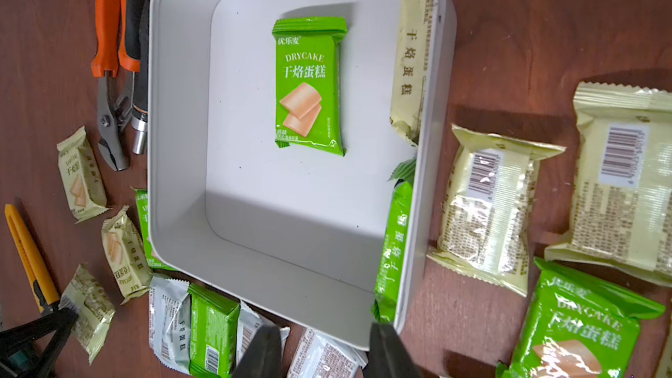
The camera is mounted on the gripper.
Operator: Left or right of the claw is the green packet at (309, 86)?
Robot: left
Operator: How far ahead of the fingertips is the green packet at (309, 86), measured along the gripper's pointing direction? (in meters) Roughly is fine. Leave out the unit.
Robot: 0.16
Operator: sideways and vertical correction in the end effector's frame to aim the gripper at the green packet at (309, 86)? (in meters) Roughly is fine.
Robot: 0.02 left and 0.02 up
